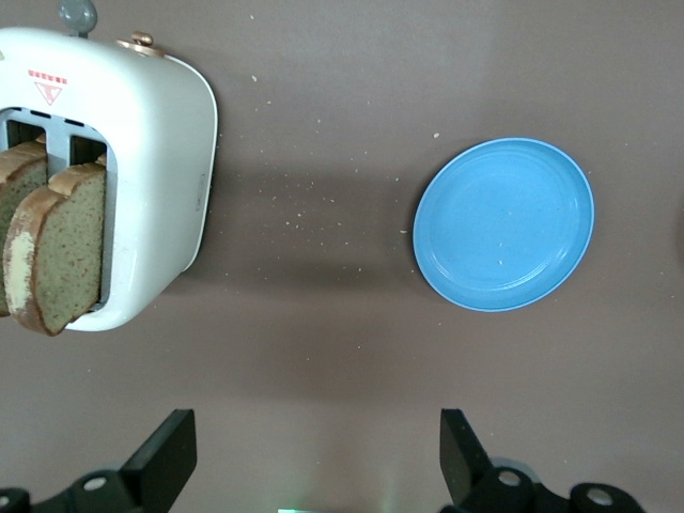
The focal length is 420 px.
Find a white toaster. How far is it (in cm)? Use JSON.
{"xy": [131, 102], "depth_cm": 27.7}
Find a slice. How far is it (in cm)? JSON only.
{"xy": [53, 245], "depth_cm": 25.5}
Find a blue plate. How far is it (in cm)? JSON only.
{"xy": [504, 216], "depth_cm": 46.7}
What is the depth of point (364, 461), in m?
0.60
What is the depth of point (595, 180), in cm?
45.9
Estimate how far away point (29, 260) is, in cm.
24.0
